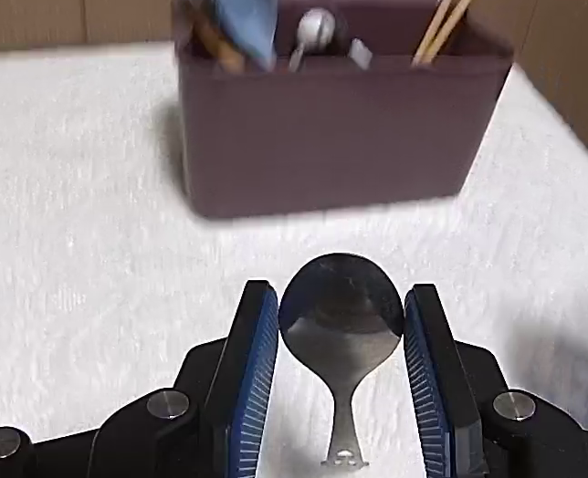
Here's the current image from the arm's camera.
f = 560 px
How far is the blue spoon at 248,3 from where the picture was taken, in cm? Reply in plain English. From the lens, the blue spoon at 248,3 is about 29.5cm away.
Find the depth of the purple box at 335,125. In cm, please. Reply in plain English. In camera coordinates, the purple box at 335,125 has a depth of 28.9cm.
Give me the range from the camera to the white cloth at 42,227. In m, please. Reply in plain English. Seen from the camera, the white cloth at 42,227 lies at a depth of 0.306m.
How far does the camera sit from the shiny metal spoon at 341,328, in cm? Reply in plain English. The shiny metal spoon at 341,328 has a depth from the camera of 13.5cm.
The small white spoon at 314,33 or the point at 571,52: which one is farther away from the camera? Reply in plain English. Comparing how far the small white spoon at 314,33 and the point at 571,52 are from the camera, the farther is the point at 571,52.
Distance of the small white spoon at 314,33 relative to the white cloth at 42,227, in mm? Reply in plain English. The Euclidean distance from the white cloth at 42,227 to the small white spoon at 314,33 measures 195mm.
